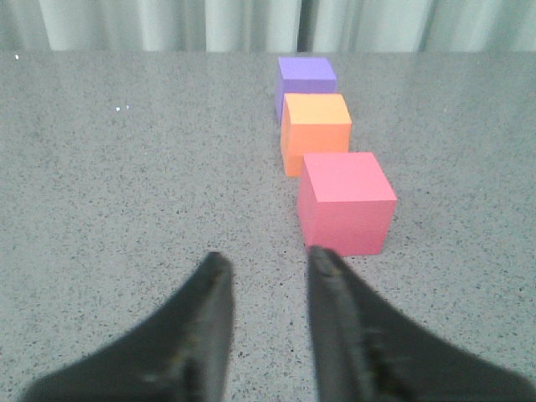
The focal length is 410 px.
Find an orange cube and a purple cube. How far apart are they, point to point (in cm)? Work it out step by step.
Orange cube: pixel (316, 121), depth ≈ 38.0 cm
Purple cube: pixel (300, 74), depth ≈ 46.3 cm
Gap across the image ≈ 6.6 cm
Depth gap = 46.3 - 38.0 = 8.3 cm
Straight-line distance = √(gap across the image² + depth gap²) = √(6.6² + 8.3²) = 10.6 cm
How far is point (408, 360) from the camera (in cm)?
6.4
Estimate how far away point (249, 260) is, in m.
0.327
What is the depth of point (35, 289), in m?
0.296
